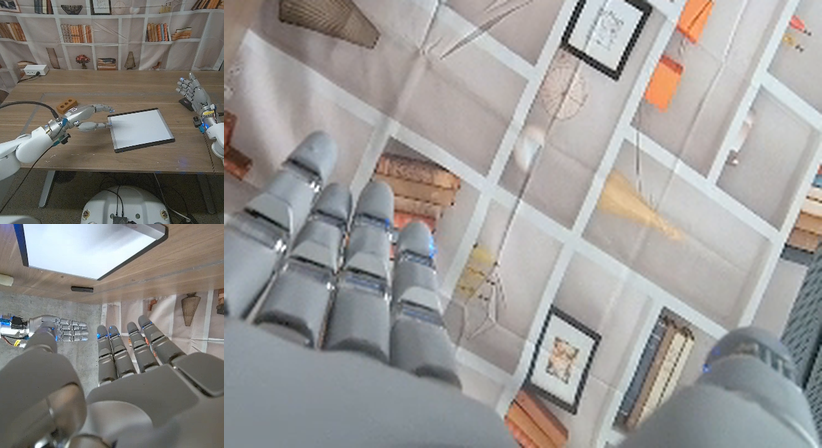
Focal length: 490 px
<question>Estimate depth: the spot at [697, 9].</question>
<answer>78.5 centimetres</answer>
<question>depth of the spot at [569, 330]</question>
<answer>72.4 centimetres</answer>
<question>So is the spot at [602, 184] further from the camera than 40 centimetres, would you say? Answer yes or no.</question>
<answer>yes</answer>
<question>Distance, the spot at [288, 32] to the spot at [602, 184]?</question>
<answer>45.5 centimetres</answer>
